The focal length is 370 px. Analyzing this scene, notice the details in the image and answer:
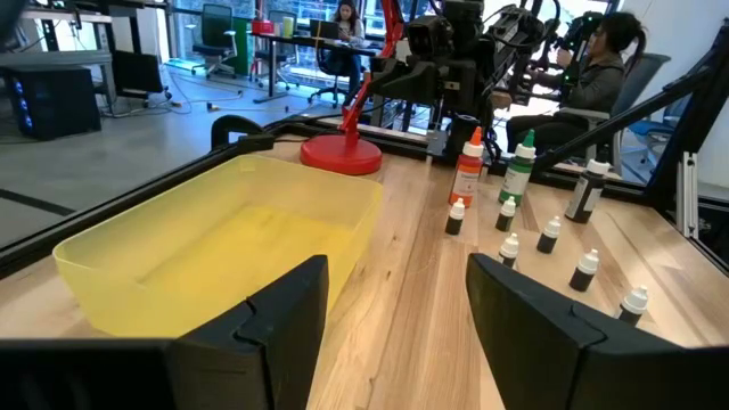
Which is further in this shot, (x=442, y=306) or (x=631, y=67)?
(x=631, y=67)

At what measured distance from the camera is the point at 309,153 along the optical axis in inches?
24.80

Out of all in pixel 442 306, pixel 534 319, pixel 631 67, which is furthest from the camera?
pixel 631 67

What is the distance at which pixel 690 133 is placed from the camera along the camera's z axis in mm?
601

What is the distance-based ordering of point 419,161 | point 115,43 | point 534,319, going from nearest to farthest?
1. point 534,319
2. point 419,161
3. point 115,43

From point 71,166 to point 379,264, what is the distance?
111.07 inches

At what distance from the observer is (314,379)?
10.33 inches

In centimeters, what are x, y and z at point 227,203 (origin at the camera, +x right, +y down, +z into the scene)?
(-17.1, -0.7, 45.0)

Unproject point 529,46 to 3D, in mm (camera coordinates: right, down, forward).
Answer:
(312, -314, 706)

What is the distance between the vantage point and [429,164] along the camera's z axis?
2.364ft

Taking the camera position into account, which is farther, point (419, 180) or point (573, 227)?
point (419, 180)

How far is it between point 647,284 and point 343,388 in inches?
15.34

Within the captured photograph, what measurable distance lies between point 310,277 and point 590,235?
0.56 metres

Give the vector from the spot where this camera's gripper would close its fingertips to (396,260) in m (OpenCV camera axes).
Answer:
(0.023, 0.038, 0.303)

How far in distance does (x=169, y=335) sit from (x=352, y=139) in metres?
0.47

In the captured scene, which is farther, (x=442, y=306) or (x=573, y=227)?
(x=573, y=227)

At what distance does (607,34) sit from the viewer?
6.696 ft

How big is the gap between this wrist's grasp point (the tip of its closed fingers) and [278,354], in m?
0.05

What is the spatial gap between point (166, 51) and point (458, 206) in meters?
5.11

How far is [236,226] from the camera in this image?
1.415 ft

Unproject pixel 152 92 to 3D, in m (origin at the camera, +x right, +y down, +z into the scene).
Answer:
(-2.122, -1.147, 3.609)

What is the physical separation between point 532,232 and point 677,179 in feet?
1.09

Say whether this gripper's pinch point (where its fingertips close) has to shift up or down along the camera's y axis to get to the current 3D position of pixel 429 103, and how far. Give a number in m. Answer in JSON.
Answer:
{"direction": "up", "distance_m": 0.170}

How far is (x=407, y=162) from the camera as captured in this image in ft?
2.36

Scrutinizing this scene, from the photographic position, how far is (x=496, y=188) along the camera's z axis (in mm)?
652

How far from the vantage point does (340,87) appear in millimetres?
4281

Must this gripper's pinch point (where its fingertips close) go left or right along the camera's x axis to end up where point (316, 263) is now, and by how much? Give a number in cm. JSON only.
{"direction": "left", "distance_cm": 2.4}
